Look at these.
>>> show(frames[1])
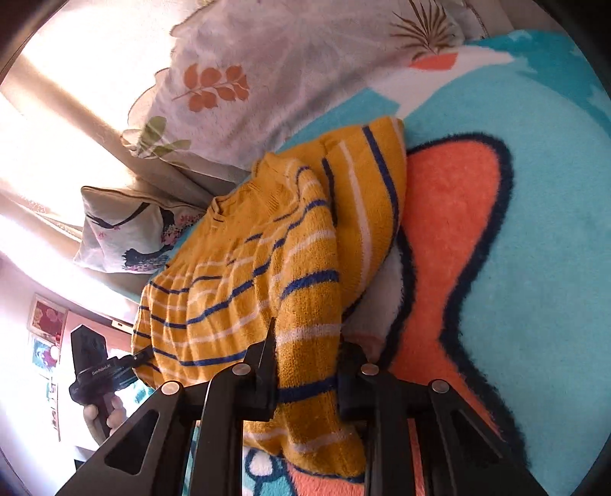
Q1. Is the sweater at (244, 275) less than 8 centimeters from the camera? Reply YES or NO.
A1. NO

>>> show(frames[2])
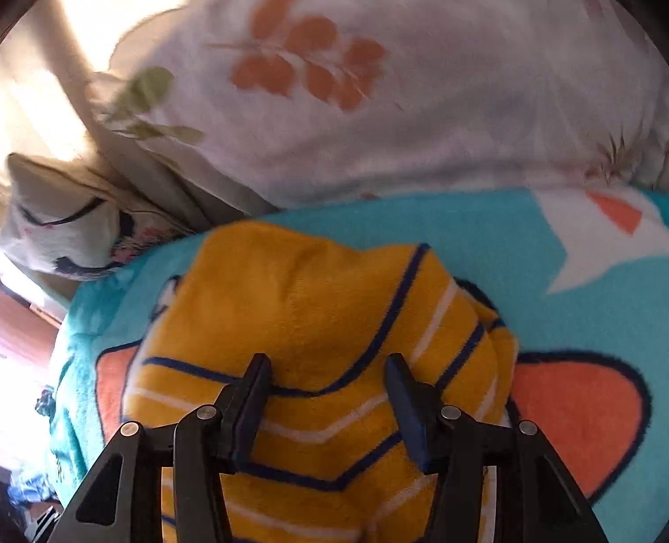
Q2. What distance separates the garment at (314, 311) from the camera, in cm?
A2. 12.1 centimeters

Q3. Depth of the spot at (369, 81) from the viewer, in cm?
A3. 11.4 centimeters

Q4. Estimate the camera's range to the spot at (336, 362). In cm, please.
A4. 11.1 centimeters

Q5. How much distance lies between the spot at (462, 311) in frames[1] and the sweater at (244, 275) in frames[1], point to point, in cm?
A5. 13.4 centimeters

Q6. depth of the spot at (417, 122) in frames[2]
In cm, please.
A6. 13.4 centimeters

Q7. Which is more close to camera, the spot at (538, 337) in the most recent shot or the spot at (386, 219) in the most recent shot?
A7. The spot at (538, 337) in the most recent shot

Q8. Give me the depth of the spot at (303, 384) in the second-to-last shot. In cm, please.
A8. 7.8 centimeters

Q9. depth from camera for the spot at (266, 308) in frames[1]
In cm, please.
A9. 13.3 centimeters

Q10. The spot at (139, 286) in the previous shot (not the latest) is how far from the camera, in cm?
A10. 68.6 centimeters

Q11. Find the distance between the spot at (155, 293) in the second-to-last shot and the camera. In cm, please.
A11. 28.1 centimeters

